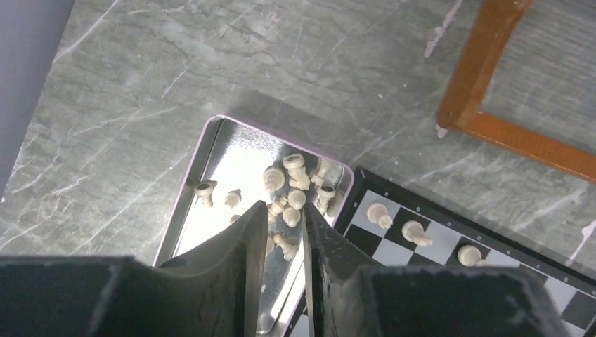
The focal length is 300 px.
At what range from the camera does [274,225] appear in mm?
276

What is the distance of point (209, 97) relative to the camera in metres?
0.26

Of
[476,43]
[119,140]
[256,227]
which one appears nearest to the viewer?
[256,227]

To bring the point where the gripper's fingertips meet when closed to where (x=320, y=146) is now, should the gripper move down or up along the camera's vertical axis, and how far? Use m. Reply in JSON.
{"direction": "up", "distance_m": 0.039}

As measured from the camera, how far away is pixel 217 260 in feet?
0.25

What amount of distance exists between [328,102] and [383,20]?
0.267 feet

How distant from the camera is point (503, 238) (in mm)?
271

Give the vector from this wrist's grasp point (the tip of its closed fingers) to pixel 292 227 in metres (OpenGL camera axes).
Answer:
(0.002, -0.035, -0.127)

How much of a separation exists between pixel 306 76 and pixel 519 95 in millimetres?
188

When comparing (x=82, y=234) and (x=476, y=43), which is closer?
(x=476, y=43)

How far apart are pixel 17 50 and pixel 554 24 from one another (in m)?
0.44

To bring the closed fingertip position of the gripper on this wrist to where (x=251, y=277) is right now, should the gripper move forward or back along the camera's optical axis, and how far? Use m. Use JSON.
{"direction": "back", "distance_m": 0.048}

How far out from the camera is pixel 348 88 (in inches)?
10.28

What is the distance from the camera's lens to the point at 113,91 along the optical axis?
0.26 m

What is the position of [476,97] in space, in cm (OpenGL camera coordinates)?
(13.4, 5.5, -22.5)

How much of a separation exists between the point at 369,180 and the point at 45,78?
0.29 m

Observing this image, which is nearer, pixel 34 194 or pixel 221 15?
pixel 221 15

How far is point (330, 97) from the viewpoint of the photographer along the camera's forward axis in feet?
0.86

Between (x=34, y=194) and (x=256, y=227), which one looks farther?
(x=34, y=194)

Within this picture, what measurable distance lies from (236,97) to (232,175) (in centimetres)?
6.8

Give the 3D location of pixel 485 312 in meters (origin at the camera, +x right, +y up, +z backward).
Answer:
(0.020, -0.015, -0.031)

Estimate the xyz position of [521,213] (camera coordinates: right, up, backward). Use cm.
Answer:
(21.1, -4.1, -28.3)

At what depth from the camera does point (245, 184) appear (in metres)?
0.27

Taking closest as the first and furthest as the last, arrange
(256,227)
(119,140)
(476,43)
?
(256,227) → (476,43) → (119,140)

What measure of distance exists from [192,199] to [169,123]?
0.228 ft

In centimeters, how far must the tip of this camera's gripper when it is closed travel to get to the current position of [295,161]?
10.4

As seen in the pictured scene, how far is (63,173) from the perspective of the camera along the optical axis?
0.883 ft
